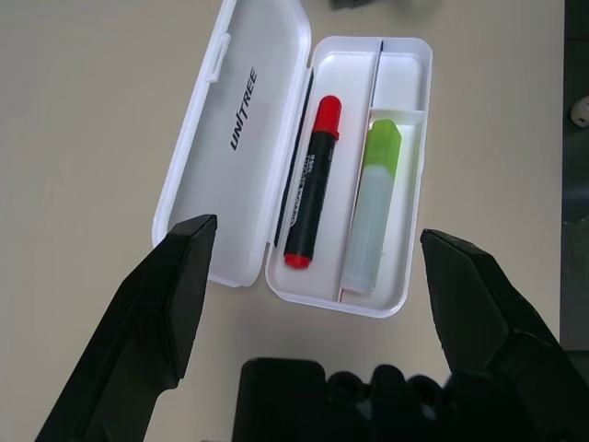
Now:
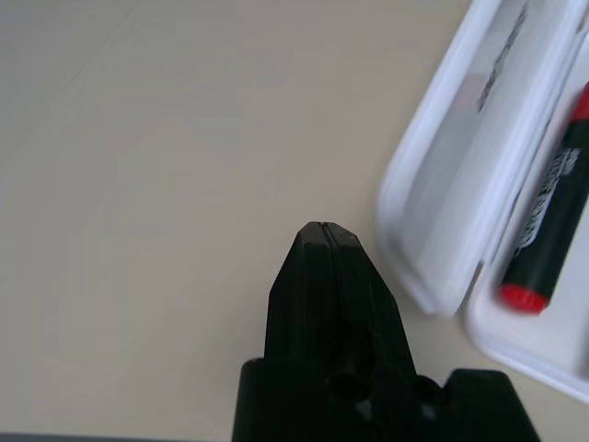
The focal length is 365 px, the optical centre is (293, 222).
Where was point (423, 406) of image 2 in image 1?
on the gripper
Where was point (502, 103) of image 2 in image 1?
[261, 130]
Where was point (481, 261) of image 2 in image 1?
[268, 244]
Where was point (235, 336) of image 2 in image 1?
hidden
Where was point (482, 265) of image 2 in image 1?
[269, 246]
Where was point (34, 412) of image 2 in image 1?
out of view
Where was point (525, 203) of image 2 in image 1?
[291, 196]
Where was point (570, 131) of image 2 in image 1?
[310, 141]
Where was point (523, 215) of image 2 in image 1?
[290, 204]
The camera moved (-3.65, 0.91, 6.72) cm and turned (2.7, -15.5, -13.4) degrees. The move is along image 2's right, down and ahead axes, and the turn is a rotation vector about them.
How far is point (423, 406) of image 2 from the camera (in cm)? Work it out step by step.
Match in image 1: it moves with the camera, so can't triangulate
Depth ~ 5.9 cm
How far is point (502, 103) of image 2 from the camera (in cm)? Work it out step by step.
Match in image 1: (261, 130)
Lens distortion: small
With the camera's turn undone = (261, 130) rotated by (-2.7, 15.5, 13.4) degrees = (380, 153)
Shift in x = 380 - 502 = -122 px
Pixels from centre = 380 - 293 = 87 px
Depth = (focal length * move right - pixels from centre * move ahead) / shift = (365 * (-3.65) - 87 * 6.72) / (-122) = (-1332.25 - 584.64) / (-122) = -1916.89 / (-122) = 15.7 cm
